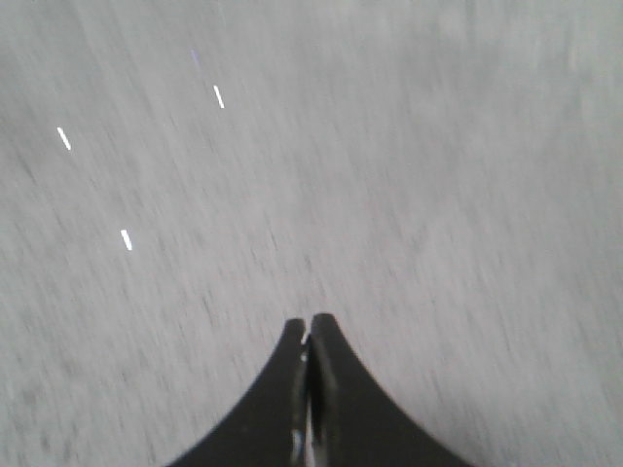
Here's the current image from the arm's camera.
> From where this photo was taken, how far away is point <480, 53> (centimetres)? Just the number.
47.9
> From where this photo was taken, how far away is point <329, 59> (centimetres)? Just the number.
45.7
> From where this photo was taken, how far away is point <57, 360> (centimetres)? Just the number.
26.2
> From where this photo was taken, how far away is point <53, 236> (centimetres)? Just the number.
31.2
